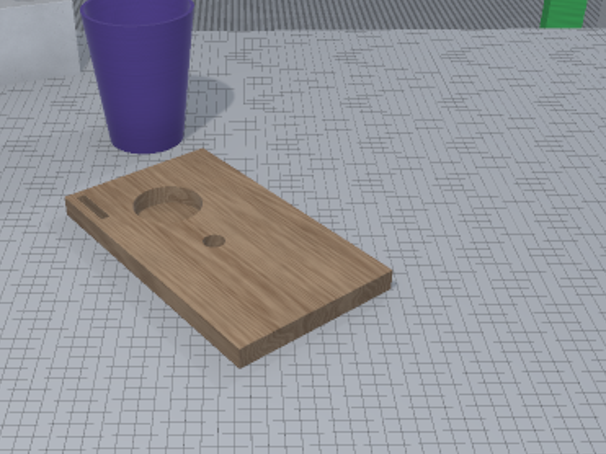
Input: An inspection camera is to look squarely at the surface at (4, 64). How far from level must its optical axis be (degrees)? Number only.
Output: 0
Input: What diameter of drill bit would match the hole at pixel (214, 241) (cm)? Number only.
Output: 1.5
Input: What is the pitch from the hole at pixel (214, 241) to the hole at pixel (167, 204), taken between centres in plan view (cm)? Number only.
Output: 5.7
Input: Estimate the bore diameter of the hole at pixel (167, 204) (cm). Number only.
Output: 4.8
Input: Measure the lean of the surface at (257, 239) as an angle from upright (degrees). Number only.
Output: 90
